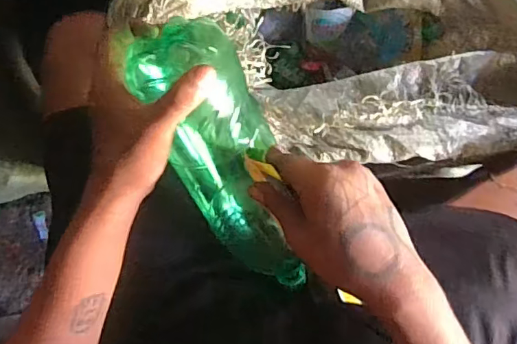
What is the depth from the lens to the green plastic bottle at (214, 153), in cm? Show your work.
Edges: (172, 20), (286, 287)
Actual size across the line of sight ~ 26.1 cm
Size in the image = sqrt((286 - 172)**2 + (287 - 20)**2) = 290 px
Focal length ~ 480 px
Distance from the camera = focal length * actual size / size in the image = 480 * 26.1 / 290 = 43.2 cm
